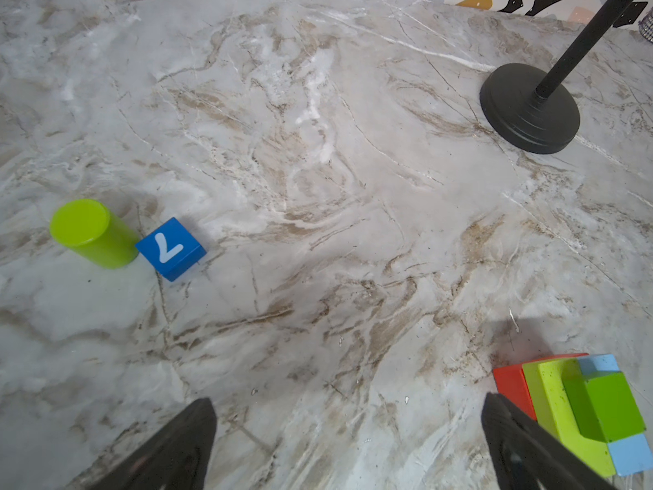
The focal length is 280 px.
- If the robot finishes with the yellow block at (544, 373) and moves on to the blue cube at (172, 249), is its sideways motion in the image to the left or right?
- Left.
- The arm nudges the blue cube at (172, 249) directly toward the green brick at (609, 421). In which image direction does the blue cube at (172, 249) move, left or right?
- Right.
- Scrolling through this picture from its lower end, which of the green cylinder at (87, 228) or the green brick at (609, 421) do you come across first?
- The green brick.
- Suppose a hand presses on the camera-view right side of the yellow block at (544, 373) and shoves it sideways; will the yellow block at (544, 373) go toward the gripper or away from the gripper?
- Toward the gripper.
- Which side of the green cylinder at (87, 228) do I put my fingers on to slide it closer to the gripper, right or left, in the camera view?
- Left.
